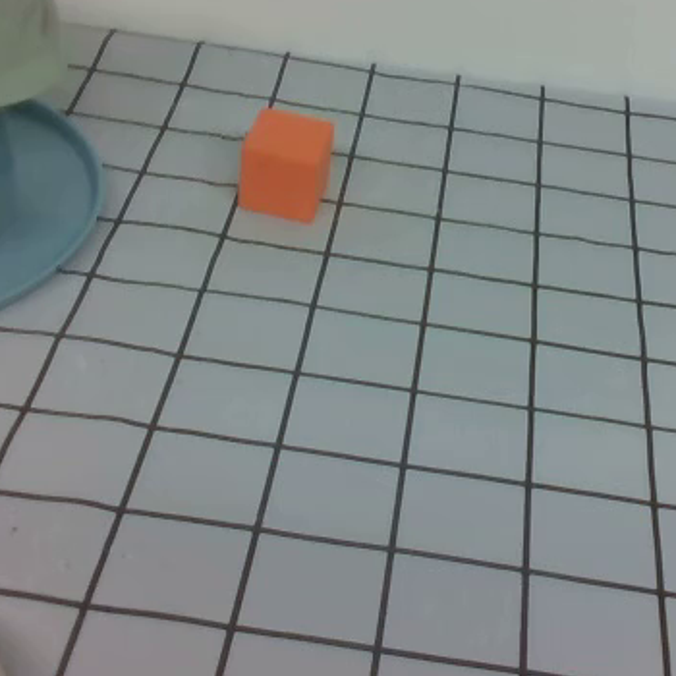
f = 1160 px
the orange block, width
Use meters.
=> 0.042 m.
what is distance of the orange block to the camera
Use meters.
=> 0.543 m.
